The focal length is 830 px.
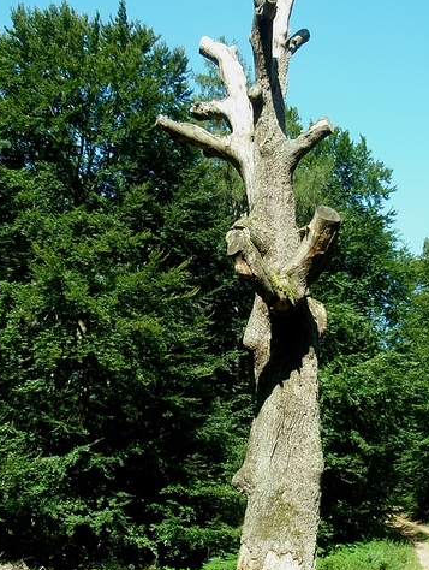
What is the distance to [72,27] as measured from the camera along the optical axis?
25.5 metres

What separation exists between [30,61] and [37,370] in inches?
371

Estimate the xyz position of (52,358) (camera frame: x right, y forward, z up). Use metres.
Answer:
(-4.19, 21.45, -1.91)

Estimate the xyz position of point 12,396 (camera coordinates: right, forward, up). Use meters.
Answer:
(-5.45, 22.41, -3.00)

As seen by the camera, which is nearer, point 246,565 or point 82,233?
point 246,565

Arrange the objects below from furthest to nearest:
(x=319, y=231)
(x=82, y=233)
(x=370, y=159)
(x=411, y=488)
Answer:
(x=411, y=488) → (x=370, y=159) → (x=82, y=233) → (x=319, y=231)

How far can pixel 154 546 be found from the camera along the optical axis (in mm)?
21925

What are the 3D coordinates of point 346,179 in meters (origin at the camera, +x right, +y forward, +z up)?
(5.15, 32.07, 4.09)

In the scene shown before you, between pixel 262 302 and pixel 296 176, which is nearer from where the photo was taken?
pixel 262 302

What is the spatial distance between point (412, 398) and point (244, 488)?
20518 millimetres

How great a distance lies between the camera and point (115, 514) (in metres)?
21.9

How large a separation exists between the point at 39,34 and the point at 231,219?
815 centimetres

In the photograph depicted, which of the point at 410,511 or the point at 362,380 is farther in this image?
the point at 410,511

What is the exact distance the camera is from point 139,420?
76.4 ft

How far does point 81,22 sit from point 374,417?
15.8m

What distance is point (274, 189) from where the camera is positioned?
1085 cm

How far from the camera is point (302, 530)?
9935mm

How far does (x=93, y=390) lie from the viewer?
2311cm

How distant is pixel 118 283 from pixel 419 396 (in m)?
13.6

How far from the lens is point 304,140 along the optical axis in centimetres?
1084

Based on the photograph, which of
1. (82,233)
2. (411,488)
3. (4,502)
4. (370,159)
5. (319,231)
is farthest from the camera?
(411,488)

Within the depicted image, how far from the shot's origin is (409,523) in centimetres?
4187

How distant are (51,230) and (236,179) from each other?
7.09 meters
